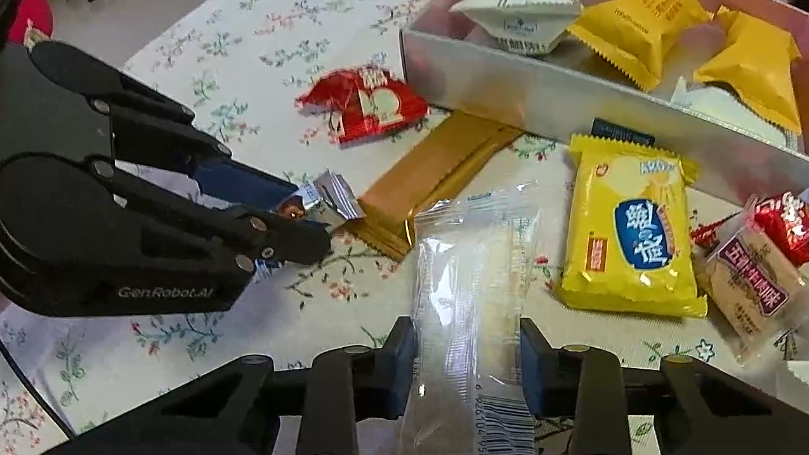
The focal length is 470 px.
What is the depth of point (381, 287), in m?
0.20
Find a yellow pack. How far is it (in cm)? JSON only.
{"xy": [629, 233], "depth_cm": 18.3}
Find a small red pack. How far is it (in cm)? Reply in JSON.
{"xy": [371, 98], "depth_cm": 23.8}
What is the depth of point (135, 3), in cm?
118.1
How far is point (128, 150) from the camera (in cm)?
14.5
